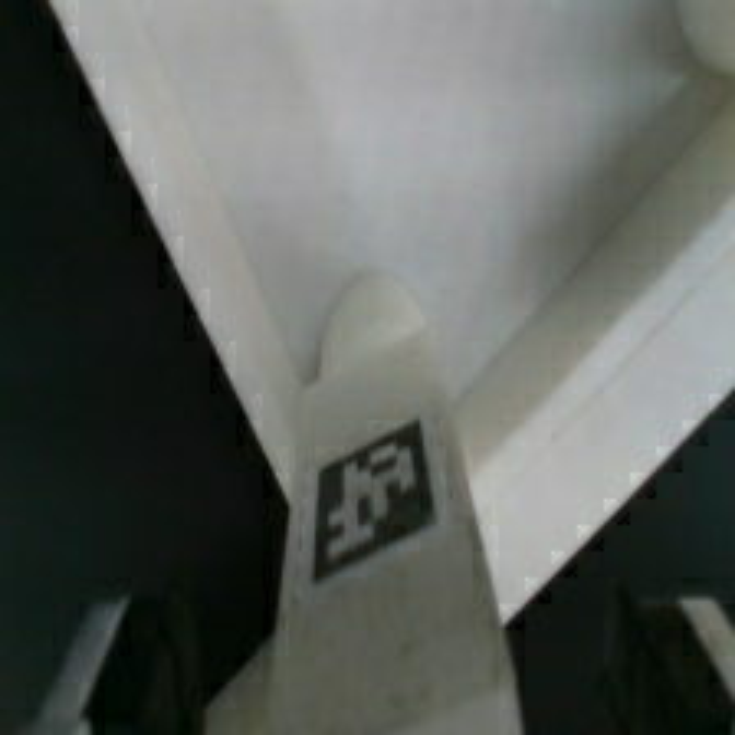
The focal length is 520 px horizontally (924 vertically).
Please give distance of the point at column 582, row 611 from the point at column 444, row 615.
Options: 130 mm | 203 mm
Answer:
130 mm
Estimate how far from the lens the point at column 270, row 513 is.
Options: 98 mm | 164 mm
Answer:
164 mm
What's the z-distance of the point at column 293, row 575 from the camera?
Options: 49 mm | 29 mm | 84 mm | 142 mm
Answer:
84 mm
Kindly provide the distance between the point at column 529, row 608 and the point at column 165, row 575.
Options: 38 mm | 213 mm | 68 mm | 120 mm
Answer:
120 mm
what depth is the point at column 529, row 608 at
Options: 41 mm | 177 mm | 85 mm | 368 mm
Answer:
177 mm
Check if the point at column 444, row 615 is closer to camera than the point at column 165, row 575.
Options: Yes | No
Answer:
Yes
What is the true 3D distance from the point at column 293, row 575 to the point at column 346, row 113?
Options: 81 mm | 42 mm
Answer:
81 mm
